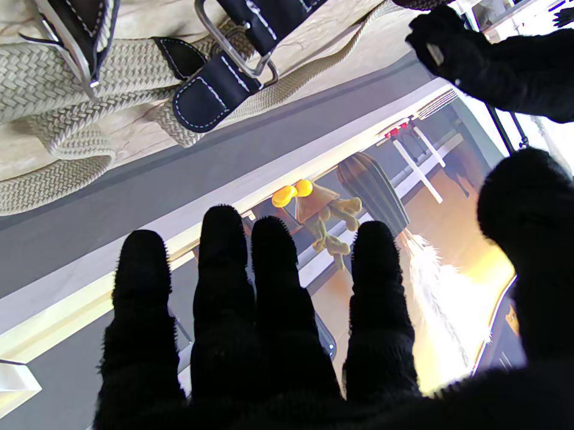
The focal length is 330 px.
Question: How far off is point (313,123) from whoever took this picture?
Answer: 654 mm

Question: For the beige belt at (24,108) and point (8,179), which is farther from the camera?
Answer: point (8,179)

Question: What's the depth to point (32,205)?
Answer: 298 mm

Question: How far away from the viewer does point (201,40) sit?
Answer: 243 mm

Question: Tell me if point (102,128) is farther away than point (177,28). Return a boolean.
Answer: true

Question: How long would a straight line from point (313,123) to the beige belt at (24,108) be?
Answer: 547 mm

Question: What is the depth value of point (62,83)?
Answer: 167 mm

